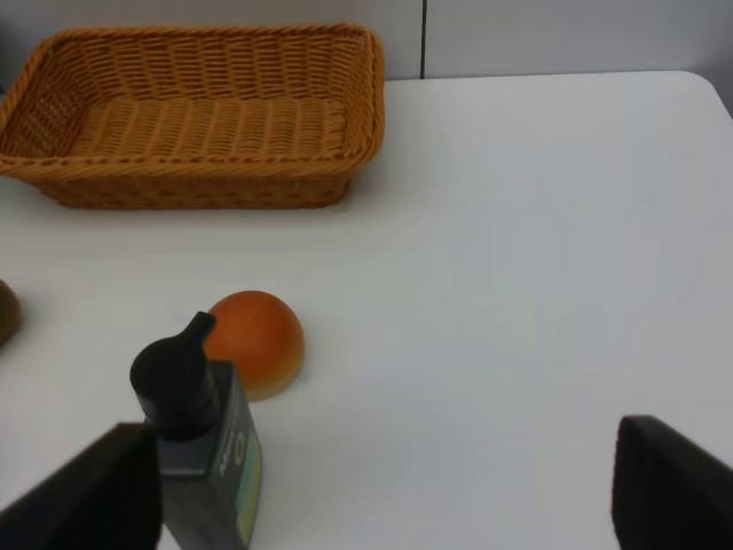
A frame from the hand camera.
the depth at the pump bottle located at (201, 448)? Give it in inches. 11.5 in
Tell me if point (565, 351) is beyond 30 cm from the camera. yes
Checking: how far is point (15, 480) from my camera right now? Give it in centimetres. 40.0 cm
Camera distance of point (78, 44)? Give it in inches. 24.4 in
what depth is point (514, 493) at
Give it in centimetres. 39.2 cm
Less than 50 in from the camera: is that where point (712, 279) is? yes
